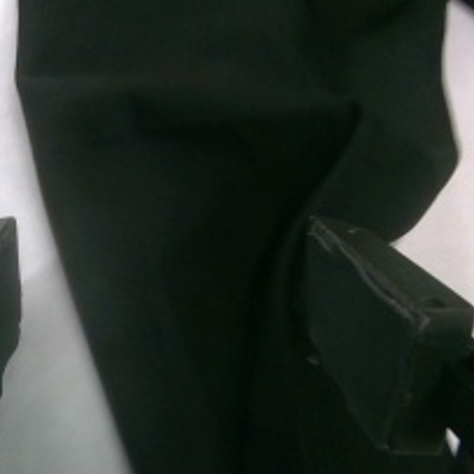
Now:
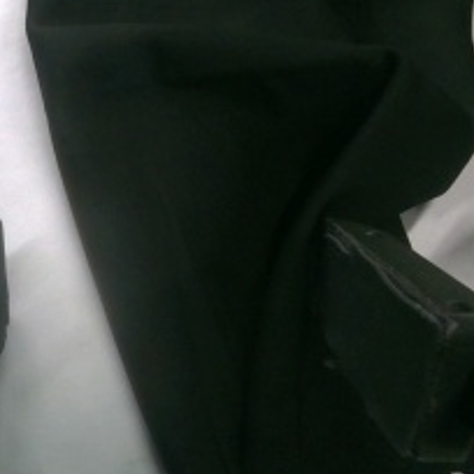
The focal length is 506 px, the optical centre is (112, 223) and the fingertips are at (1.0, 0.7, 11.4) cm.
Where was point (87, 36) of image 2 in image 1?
[71, 87]
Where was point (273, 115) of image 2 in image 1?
[249, 158]
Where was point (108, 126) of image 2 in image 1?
[92, 170]
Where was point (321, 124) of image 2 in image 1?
[295, 168]
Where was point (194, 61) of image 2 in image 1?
[173, 108]
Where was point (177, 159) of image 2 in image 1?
[159, 200]
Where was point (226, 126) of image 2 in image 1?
[205, 169]
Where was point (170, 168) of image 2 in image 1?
[152, 209]
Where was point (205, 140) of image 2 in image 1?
[185, 182]
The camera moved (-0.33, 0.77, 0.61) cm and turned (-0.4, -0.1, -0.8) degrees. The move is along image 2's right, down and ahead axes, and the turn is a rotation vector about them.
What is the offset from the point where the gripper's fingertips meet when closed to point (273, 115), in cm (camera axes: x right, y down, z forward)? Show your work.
In image 1: (249, 158)
Lens distortion: small
Without the rotation = (249, 158) rotated by (0.4, 0.1, 0.8) degrees = (251, 156)
Disparity in y = 156 - 115 = 41 px
Pixels from centre = 156 - 223 = -67 px
Depth = (focal length * move down - pixels from centre * move ahead) / disparity = (506 * 0.77 - (-67) * 0.61) / 41 = (389.62 - (-40.87)) / 41 = 430.49 / 41 = 10.5 cm
Right of the camera = (x - centre x) * depth / focal length = (273 - 112) * 10.5 / 506 = 3.3 cm
Down from the camera = (y - centre y) * depth / focal length = (115 - 223) * 10.5 / 506 = -2.2 cm
From the fingertips = (right, down, depth) - fingertips = (3.3, -2.2, 10.5) - (1.0, 0.7, 11.4) = (2.3, -2.9, -0.9) cm
Is that point where the fingertips would close? no
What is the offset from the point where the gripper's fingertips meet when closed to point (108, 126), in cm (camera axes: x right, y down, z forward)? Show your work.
In image 1: (92, 170)
Lens distortion: small
Without the rotation = (92, 170) rotated by (0.4, 0.1, 0.8) degrees = (94, 166)
Disparity in y = 166 - 126 = 40 px
Pixels from centre = 166 - 223 = -57 px
Depth = (focal length * move down - pixels from centre * move ahead) / disparity = (506 * 0.77 - (-57) * 0.61) / 40 = (389.62 - (-34.77)) / 40 = 424.39 / 40 = 10.6 cm
Right of the camera = (x - centre x) * depth / focal length = (108 - 112) * 10.6 / 506 = -0.1 cm
Down from the camera = (y - centre y) * depth / focal length = (126 - 223) * 10.6 / 506 = -2.0 cm
From the fingertips = (right, down, depth) - fingertips = (-0.1, -2.0, 10.6) - (1.0, 0.7, 11.4) = (-1.1, -2.7, -0.8) cm
Is that point where the fingertips would close? no
